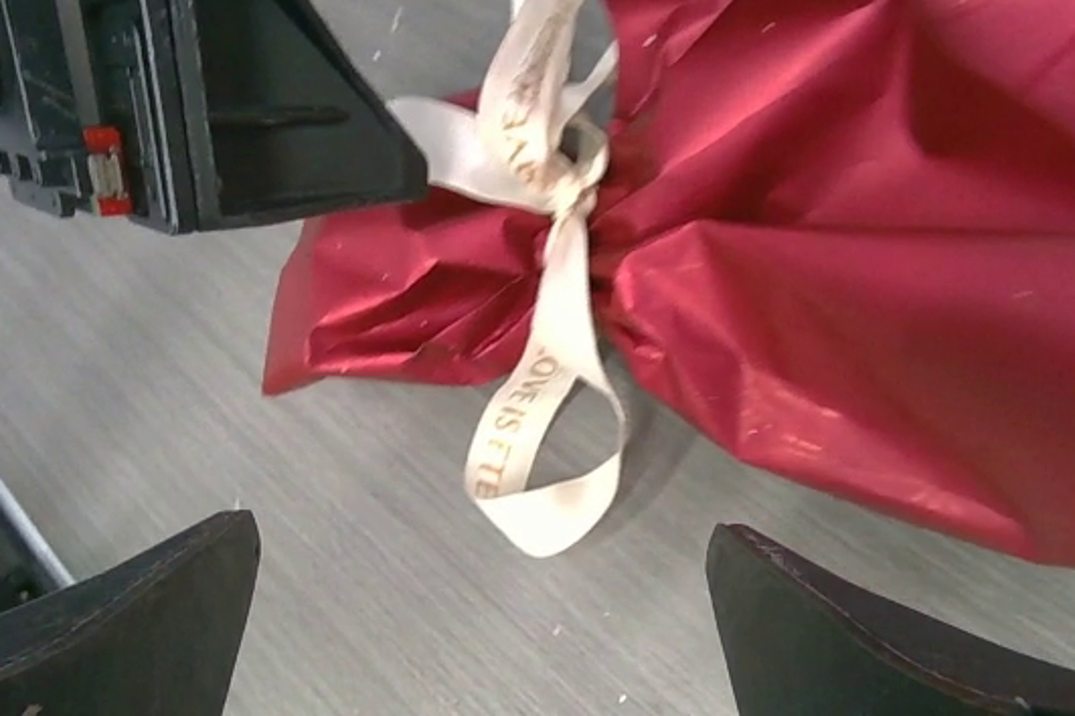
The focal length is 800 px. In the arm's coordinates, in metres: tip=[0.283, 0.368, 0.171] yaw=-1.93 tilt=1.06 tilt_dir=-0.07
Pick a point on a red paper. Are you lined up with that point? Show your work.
Red paper: pixel (920, 332)
Where the gripper would land if it went straight down: (676, 539)
Gap right in the picture: about 0.077 m
Gap up in the picture: about 0.046 m
Picture right, in the arm's axes = (cos(yaw), sin(yaw)) = (cos(-1.93), sin(-1.93)) = (-0.352, -0.936)
Picture up, in the arm's axes = (-sin(yaw), cos(yaw)) = (0.936, -0.352)
Move = gap right * picture right + gap up * picture up = 0.077 * (-0.352, -0.936) + 0.046 * (0.936, -0.352) = (0.016, -0.088) m
Target = tip + move = (0.283, 0.368) + (0.016, -0.088) = (0.299, 0.280) m
Distance to move = sqrt(0.016^2 + (-0.088)^2) = 0.089 m
Lined up (within 0.02 m)? 0.089 >= 0.02, so no
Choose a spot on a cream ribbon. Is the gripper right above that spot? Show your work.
Cream ribbon: pixel (497, 156)
Where the gripper would land if it went straight down: (676, 539)
Gap right in the picture: about -0.036 m
Gap up in the picture: about 0.118 m
Picture right, in the arm's axes = (cos(yaw), sin(yaw)) = (cos(-1.93), sin(-1.93)) = (-0.352, -0.936)
Picture up, in the arm's axes = (-sin(yaw), cos(yaw)) = (0.936, -0.352)
Move = gap right * picture right + gap up * picture up = -0.036 * (-0.352, -0.936) + 0.118 * (0.936, -0.352) = (0.123, -0.008) m
Target = tip + move = (0.283, 0.368) + (0.123, -0.008) = (0.406, 0.360) m
Distance to move = sqrt(0.123^2 + (-0.008)^2) = 0.123 m
Lined up (within 0.02 m)? 0.123 >= 0.02, so no
